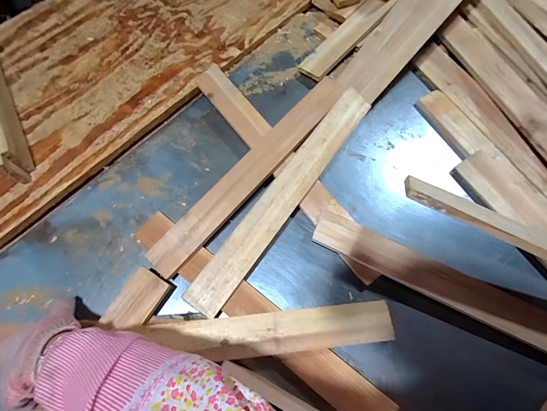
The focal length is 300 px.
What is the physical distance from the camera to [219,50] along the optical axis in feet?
2.241

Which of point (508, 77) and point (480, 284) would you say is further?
point (508, 77)

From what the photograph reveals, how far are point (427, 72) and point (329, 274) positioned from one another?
0.490m

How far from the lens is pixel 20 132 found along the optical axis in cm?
56.6

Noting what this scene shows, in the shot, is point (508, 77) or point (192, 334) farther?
point (508, 77)

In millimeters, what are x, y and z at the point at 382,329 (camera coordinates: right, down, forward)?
(169, 192, 452)

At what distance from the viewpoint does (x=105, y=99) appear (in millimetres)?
627

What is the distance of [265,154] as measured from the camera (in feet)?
1.820

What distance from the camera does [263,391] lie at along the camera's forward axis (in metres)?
0.395

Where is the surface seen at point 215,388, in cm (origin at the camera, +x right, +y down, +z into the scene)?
(-4.7, 14.7, 23.6)

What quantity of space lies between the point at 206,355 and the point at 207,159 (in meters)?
0.354

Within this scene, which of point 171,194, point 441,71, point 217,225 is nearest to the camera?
point 217,225

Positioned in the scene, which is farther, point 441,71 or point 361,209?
point 441,71

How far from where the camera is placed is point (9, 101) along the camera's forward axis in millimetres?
592

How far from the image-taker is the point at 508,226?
421mm

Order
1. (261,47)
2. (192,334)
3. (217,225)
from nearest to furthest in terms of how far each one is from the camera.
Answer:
(192,334) → (217,225) → (261,47)

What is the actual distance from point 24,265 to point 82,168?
19.1cm

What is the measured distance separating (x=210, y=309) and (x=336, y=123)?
39.4 centimetres

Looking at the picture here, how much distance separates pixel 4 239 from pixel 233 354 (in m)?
0.438

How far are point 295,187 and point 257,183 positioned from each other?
0.226 ft

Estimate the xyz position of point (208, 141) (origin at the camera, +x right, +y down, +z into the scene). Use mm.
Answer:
(-133, -131, 611)

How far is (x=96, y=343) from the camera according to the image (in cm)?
31.7

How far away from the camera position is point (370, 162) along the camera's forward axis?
59.0cm
